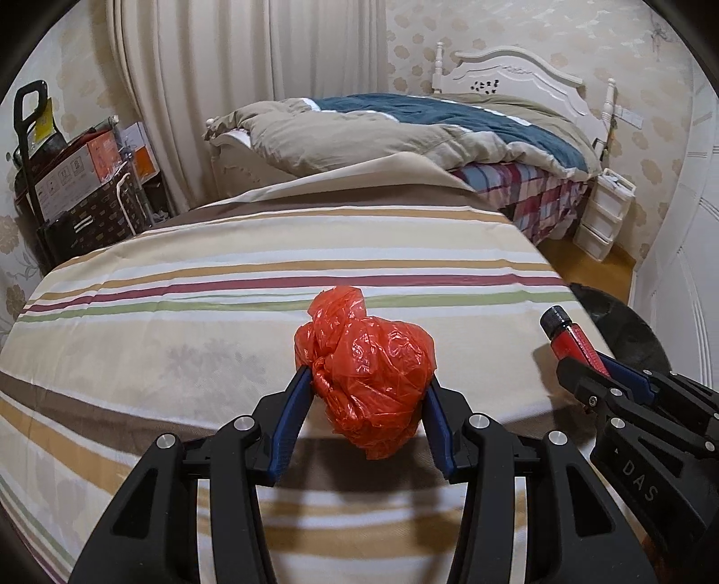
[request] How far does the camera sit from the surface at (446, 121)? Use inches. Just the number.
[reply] 19.7
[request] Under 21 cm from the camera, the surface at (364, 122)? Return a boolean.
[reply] False
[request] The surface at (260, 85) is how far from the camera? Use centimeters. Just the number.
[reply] 129.7
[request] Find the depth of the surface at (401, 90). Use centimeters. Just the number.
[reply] 199.6
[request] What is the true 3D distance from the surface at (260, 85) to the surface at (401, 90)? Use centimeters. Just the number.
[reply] 136.9
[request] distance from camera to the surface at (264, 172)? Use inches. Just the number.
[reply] 21.8
